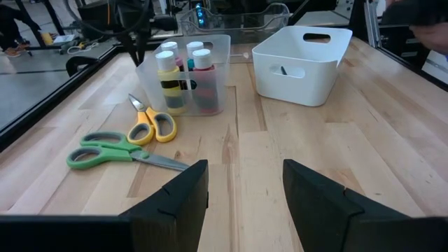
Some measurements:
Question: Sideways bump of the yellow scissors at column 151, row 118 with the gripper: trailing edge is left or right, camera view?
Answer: Right

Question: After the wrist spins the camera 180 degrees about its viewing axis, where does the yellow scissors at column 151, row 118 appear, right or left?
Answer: Right

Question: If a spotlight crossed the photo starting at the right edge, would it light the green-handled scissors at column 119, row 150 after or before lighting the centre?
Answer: After

